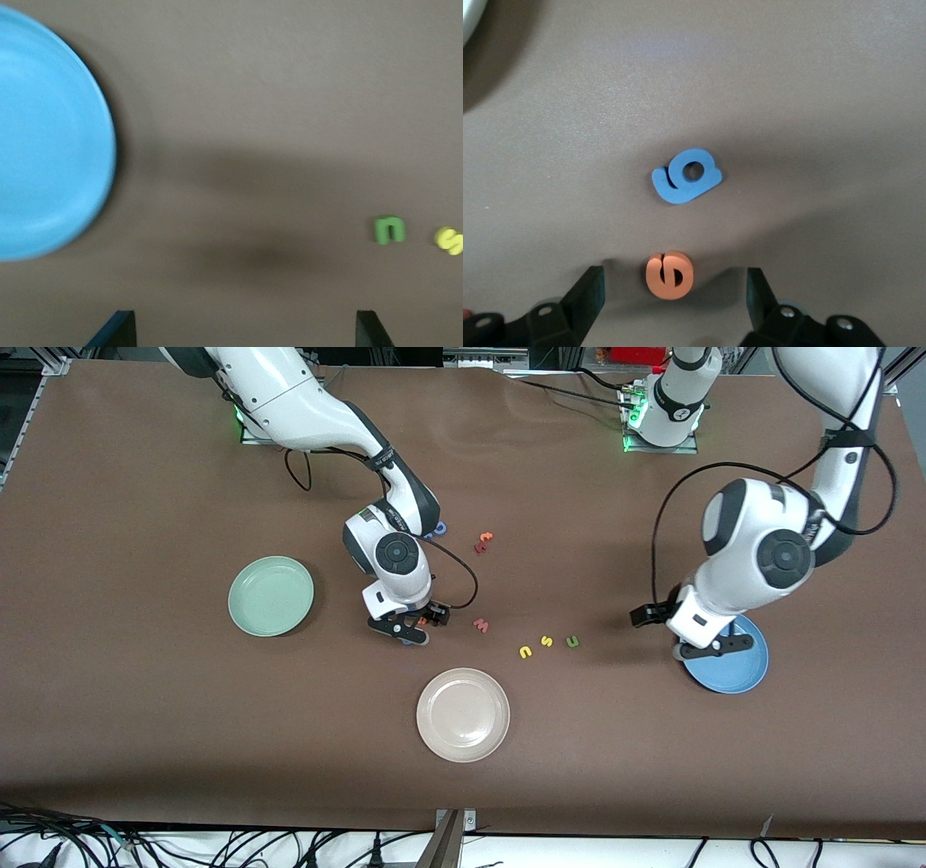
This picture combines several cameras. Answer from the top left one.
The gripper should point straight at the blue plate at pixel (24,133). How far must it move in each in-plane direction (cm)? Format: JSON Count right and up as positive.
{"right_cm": -19.1, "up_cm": 8.4}

